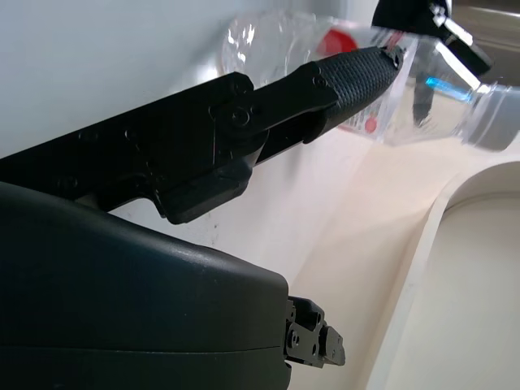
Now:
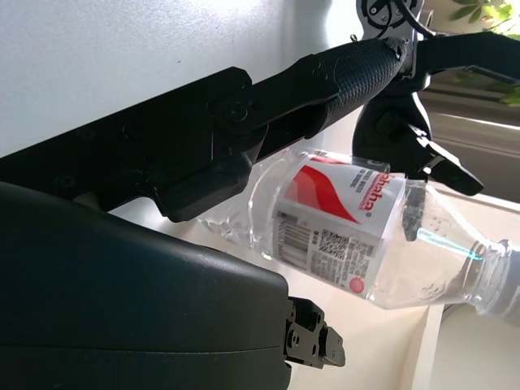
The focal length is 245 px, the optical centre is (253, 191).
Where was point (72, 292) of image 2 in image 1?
on the gripper
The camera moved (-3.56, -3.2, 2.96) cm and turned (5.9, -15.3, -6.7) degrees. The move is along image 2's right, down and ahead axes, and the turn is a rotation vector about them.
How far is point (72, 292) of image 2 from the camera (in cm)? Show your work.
In image 1: it moves with the camera, so can't triangulate
Depth ≈ 4.3 cm
